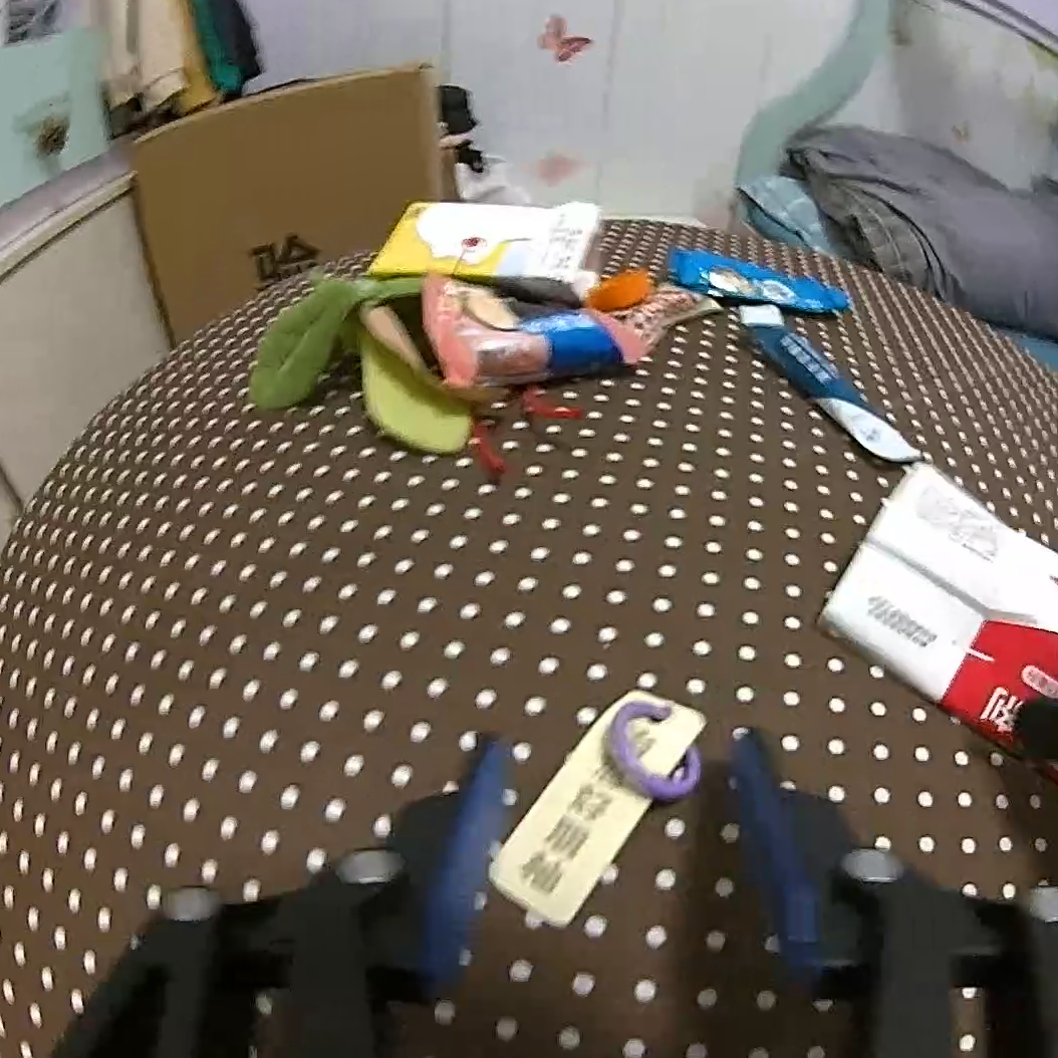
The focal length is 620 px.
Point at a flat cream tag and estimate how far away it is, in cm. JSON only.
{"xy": [585, 830], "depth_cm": 12.1}
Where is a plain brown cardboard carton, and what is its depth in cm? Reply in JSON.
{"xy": [291, 183], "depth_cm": 61.9}
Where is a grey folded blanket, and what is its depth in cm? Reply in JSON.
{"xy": [964, 222], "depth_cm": 95.9}
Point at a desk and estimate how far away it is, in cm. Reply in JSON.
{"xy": [230, 625], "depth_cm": 14.7}
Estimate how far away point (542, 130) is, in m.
1.20
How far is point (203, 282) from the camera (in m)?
0.68
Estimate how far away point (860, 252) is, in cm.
109.6
